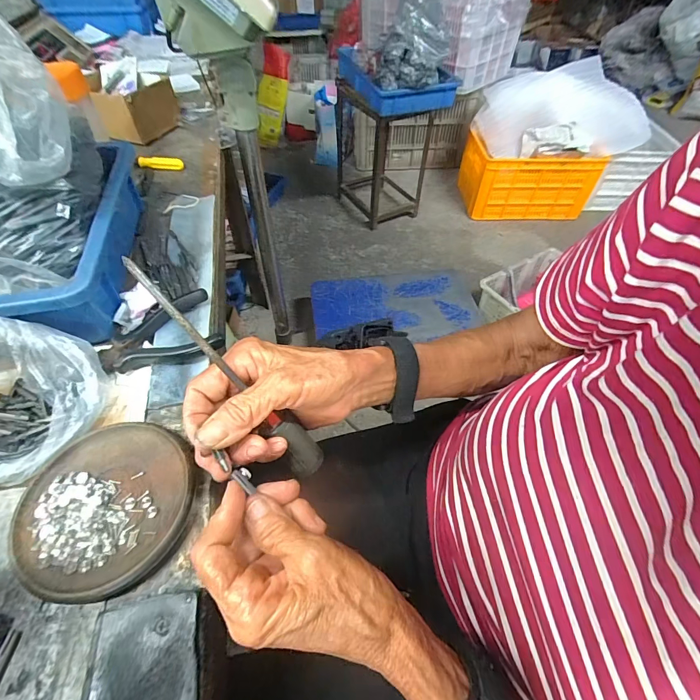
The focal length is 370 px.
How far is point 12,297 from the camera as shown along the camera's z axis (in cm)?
29.7

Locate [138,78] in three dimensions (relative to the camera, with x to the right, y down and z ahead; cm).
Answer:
(-35.3, -45.3, 62.2)

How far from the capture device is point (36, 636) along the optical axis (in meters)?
0.220

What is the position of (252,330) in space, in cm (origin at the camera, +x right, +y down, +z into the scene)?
(-33.1, -6.5, 125.9)

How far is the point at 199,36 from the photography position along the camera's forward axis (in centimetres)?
48.0

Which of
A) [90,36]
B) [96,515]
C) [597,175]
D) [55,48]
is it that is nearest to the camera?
[96,515]

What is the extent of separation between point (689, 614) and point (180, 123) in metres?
0.836

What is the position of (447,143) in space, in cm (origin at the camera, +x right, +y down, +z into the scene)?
(47.4, -100.3, 181.4)

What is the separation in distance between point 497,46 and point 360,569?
6.260 feet

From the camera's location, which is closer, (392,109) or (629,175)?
(392,109)

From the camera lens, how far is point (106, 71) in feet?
2.114

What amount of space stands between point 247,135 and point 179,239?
315 millimetres

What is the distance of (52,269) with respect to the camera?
35.0cm

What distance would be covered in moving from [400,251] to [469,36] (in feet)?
2.590

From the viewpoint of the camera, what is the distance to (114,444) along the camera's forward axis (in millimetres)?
286

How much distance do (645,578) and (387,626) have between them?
0.125 meters

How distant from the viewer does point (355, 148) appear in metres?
1.900

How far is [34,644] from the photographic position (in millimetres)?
218

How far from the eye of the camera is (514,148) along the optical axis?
1.521 metres

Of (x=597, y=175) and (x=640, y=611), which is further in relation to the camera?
(x=597, y=175)

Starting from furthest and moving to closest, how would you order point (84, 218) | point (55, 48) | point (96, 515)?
point (55, 48), point (84, 218), point (96, 515)

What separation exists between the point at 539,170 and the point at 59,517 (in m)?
1.715
